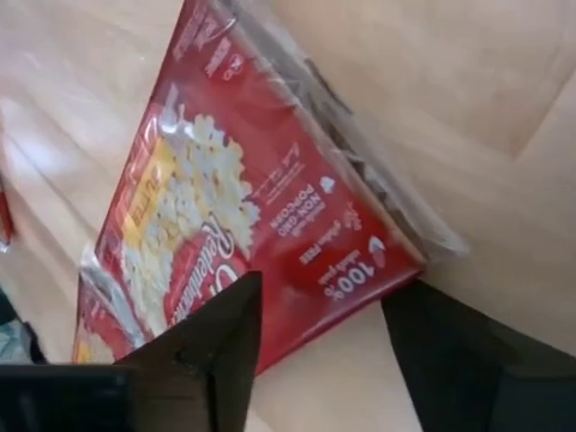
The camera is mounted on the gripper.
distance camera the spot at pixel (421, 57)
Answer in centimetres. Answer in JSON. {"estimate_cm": 9.2}
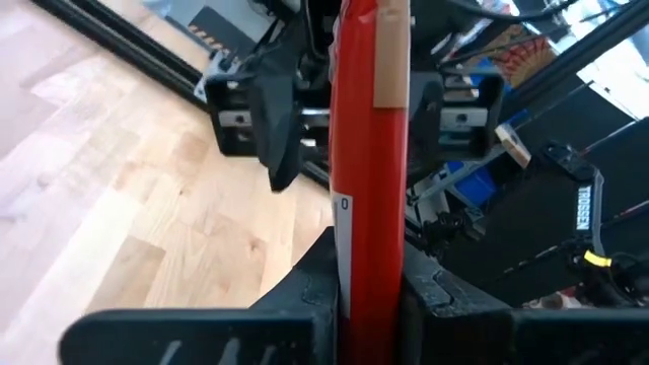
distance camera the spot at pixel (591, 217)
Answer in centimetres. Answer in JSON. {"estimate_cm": 63.1}
